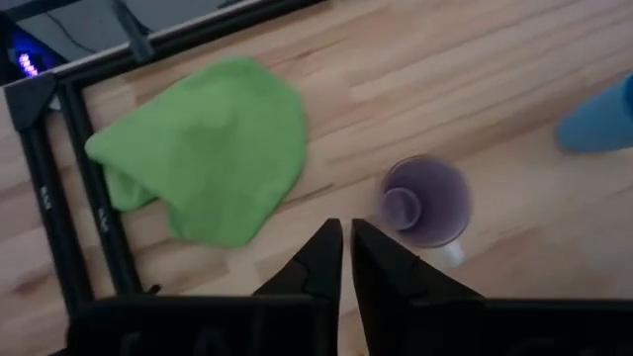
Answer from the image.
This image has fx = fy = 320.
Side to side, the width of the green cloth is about 22.0 centimetres.
